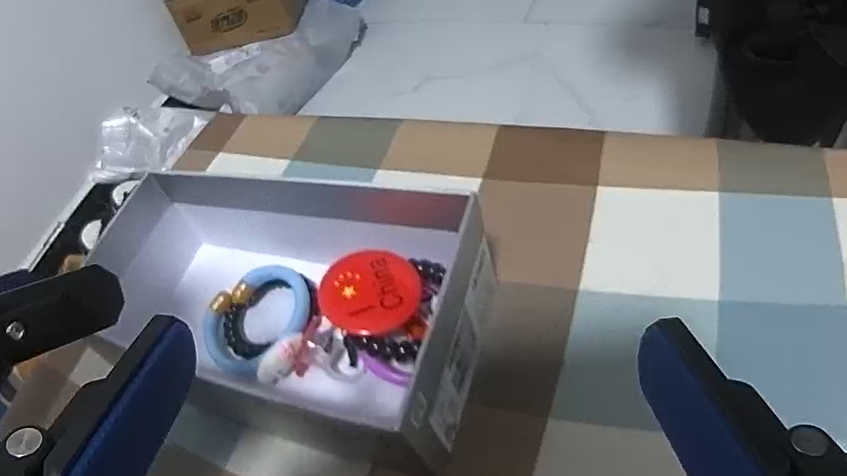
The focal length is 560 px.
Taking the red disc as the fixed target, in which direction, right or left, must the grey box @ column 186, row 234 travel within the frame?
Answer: Right
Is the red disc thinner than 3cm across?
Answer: No
